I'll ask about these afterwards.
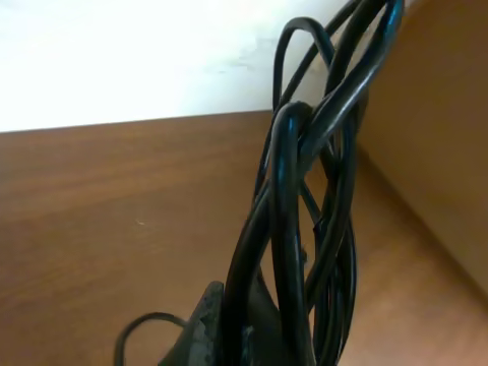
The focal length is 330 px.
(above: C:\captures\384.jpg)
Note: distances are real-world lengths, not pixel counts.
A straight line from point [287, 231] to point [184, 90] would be 57.7 cm long.
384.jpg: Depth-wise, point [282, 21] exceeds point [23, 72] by 19.3 cm.
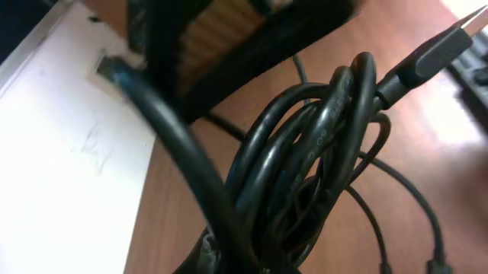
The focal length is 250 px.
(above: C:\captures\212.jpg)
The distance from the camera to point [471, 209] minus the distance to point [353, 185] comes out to -9.1 cm.
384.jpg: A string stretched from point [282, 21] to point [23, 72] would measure 43.0 cm.
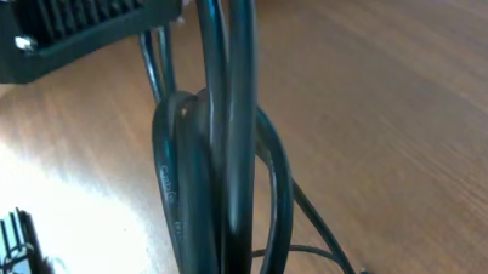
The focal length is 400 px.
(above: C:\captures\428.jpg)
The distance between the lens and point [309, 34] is 65.1 cm.
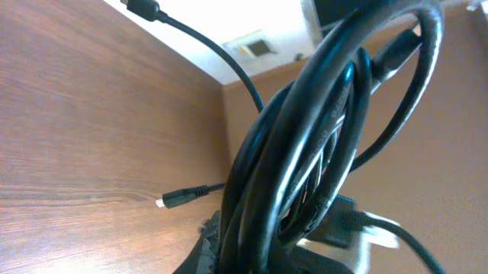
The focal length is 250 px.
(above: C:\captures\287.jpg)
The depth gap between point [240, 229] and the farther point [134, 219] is 41.3 cm.
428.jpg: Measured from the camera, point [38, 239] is 59.6 cm away.
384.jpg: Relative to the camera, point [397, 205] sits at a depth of 85.5 cm.
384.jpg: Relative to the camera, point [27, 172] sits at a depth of 44.8 cm.
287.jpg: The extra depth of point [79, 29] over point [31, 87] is 9.1 cm.
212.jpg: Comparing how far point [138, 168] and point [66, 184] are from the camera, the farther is point [138, 168].
